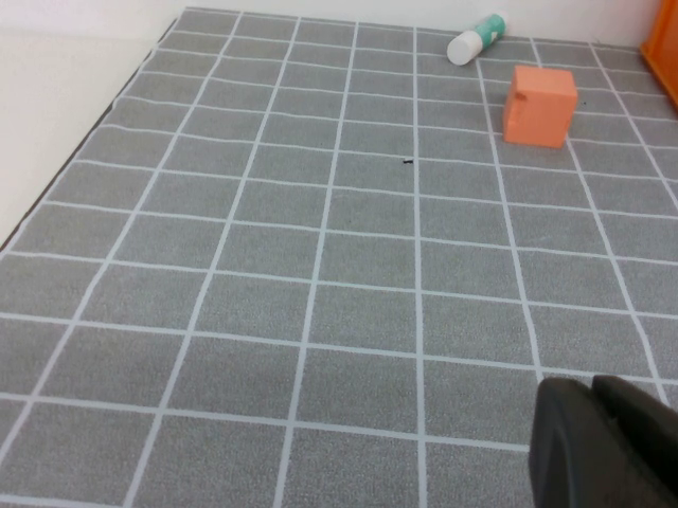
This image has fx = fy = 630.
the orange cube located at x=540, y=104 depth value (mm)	397
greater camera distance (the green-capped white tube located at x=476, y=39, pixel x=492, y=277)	green-capped white tube located at x=476, y=39
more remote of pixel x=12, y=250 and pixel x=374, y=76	pixel x=374, y=76
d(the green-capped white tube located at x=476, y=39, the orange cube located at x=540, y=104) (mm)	131
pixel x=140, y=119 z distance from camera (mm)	420
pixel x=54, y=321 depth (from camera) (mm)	281
